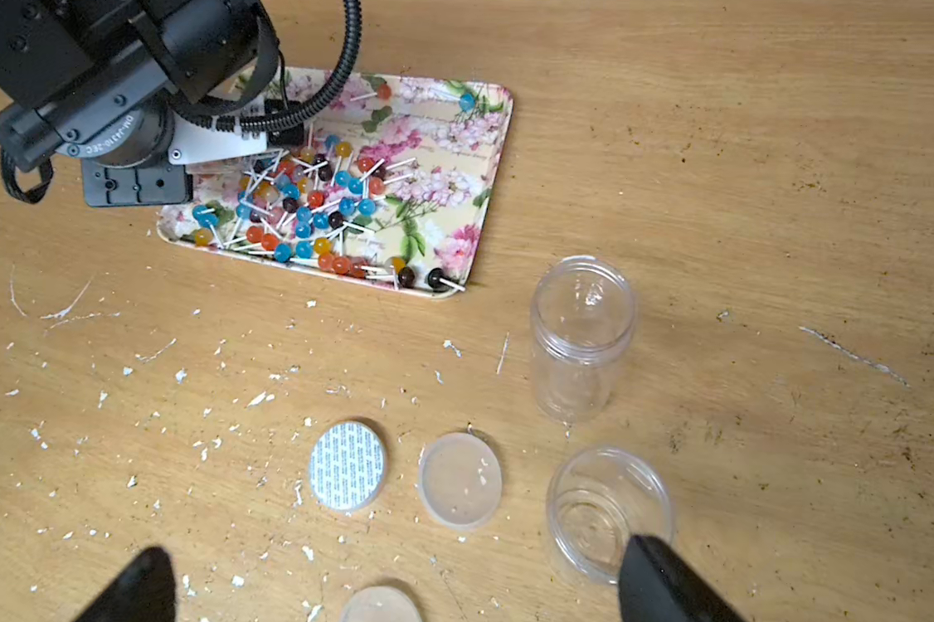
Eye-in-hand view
If I nudge the candies at <314, 202> horizontally to decrease its separation from the gripper, does it move left or right?
Right
To get the candies at <314, 202> out of the picture by the shortest sideways route, do I slide it right or left?
Left
